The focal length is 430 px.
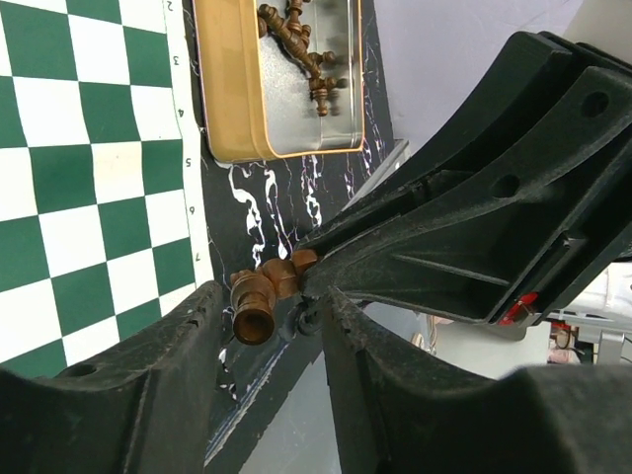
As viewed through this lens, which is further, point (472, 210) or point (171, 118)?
point (171, 118)

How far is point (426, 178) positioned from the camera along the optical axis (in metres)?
0.17

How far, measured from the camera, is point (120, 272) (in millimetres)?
271

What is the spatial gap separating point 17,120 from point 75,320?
11.8cm

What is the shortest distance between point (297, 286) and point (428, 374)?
100mm

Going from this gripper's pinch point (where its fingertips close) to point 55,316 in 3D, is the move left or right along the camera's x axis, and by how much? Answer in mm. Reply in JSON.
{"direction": "left", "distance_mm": 135}

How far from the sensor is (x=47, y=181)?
22.6cm

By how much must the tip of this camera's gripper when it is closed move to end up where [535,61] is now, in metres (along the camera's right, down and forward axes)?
(0.090, -0.079, 0.003)

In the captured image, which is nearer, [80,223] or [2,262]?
[2,262]

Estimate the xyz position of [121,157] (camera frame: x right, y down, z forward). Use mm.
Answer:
(-126, -52, 266)

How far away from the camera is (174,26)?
299 millimetres

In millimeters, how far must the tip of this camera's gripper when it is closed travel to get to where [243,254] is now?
242

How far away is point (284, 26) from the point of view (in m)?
0.39

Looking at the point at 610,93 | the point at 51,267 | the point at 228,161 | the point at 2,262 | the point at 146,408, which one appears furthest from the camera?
the point at 228,161

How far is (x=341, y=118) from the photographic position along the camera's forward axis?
0.47 meters

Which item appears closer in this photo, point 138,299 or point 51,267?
point 51,267

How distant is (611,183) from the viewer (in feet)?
0.48

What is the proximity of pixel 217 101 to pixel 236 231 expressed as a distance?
11.3 centimetres

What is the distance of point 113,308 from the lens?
26.7 cm

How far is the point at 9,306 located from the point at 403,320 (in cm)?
64.4

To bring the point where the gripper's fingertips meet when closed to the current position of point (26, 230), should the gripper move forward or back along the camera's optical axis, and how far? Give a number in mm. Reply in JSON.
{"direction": "forward", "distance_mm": 69}

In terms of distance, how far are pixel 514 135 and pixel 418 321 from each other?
2.354 feet

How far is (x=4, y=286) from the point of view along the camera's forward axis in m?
0.21

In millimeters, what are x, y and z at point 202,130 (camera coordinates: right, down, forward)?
(-90, -84, 332)

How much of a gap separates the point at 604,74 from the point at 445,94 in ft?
1.87

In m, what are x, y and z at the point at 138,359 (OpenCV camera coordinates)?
(-0.033, 0.023, 0.077)

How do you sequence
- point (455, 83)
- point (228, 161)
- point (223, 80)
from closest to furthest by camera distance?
point (223, 80) < point (228, 161) < point (455, 83)
